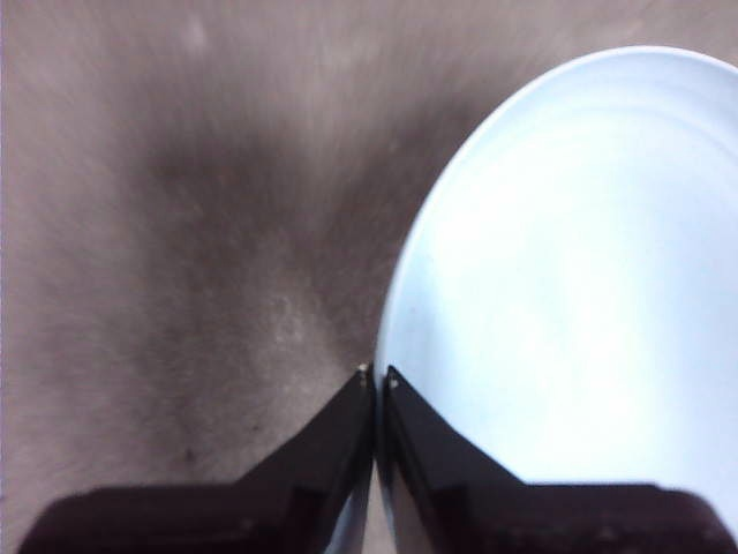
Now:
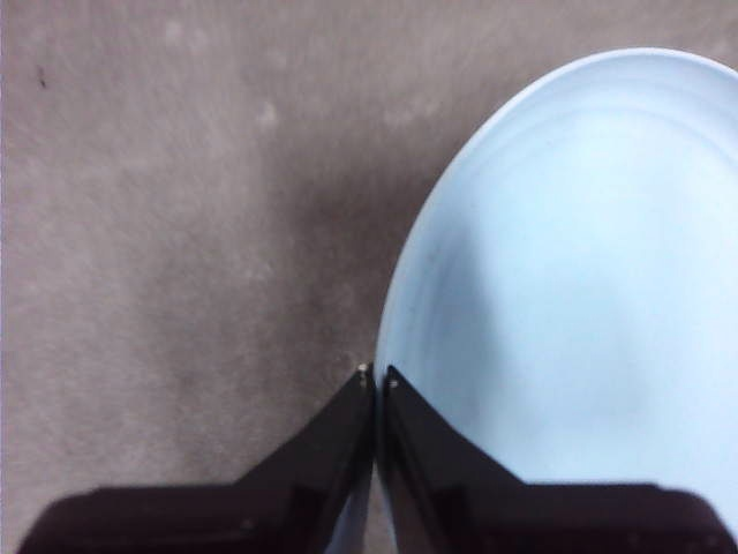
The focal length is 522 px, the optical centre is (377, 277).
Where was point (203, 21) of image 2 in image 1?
out of view
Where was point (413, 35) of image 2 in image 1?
out of view
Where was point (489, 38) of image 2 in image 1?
out of view
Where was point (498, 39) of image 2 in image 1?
out of view
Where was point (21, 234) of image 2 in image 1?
out of view
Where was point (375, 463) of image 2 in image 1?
on the gripper
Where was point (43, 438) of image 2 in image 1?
out of view
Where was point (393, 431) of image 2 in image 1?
on the gripper
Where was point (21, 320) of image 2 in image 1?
out of view
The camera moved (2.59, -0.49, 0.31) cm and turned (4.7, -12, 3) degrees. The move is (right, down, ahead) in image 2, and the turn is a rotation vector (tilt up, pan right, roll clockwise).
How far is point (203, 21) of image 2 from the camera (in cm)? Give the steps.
Match in image 1: out of view, so can't triangulate
Estimated depth ≈ 31.7 cm
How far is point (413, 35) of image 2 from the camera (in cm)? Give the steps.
Match in image 1: out of view, so can't triangulate
Estimated depth ≈ 31.1 cm
